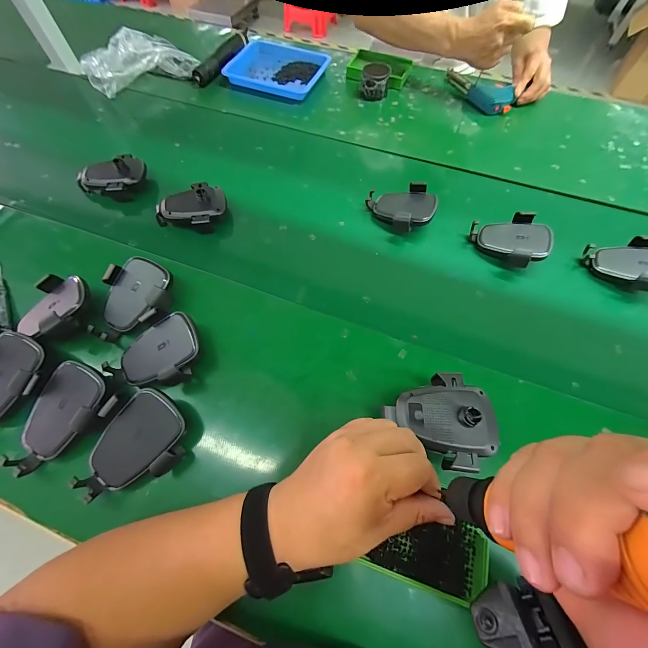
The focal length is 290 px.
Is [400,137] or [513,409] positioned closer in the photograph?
[513,409]

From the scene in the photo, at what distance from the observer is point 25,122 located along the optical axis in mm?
741

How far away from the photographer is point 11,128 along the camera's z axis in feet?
2.375

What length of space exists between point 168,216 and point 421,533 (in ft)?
1.804

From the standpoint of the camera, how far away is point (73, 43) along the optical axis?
0.743 meters

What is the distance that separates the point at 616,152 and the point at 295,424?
2.648 ft

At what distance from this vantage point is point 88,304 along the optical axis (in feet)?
1.257

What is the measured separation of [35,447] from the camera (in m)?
0.324

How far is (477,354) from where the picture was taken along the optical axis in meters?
0.441

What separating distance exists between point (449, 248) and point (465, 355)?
18.3 centimetres

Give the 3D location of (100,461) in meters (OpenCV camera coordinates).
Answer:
(-0.237, 0.146, 0.310)

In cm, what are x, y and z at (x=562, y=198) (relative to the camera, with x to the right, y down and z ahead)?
(44.0, -23.2, 53.9)

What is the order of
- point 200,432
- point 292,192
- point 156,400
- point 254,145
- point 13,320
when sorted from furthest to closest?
point 254,145 → point 292,192 → point 13,320 → point 200,432 → point 156,400

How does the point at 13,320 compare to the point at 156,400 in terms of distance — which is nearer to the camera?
the point at 156,400

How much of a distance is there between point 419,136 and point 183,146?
1.613 ft

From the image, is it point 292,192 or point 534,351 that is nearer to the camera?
point 534,351

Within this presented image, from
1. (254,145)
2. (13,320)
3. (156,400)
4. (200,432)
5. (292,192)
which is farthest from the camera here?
(254,145)

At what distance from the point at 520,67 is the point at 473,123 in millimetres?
177

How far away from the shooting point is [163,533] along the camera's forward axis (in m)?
0.236

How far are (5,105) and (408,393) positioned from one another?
1118mm

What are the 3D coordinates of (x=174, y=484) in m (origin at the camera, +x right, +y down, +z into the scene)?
(-0.167, 0.179, 0.326)

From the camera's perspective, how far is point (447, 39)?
592 mm

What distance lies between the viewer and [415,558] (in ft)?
0.911
